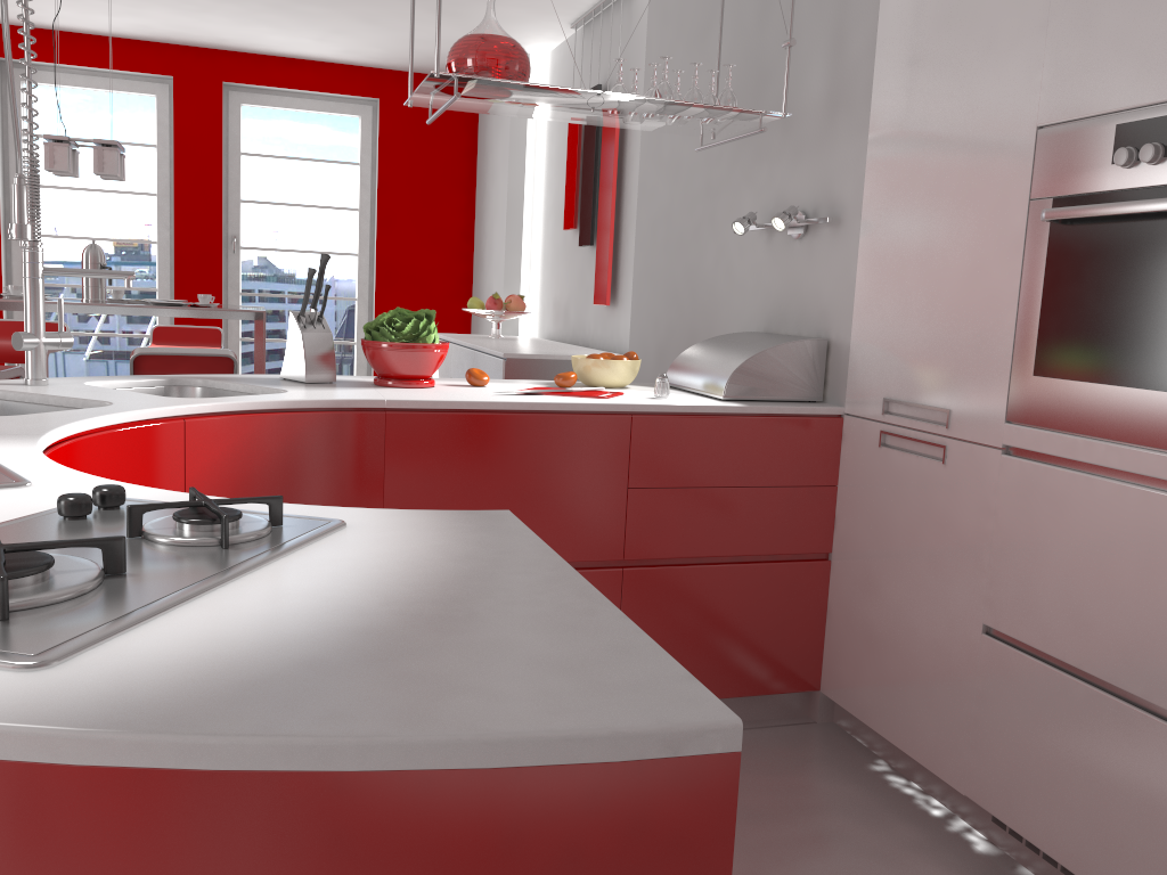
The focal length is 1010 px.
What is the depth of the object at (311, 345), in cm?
262.6
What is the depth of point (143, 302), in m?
4.800
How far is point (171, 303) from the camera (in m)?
4.627
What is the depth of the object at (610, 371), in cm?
292.8
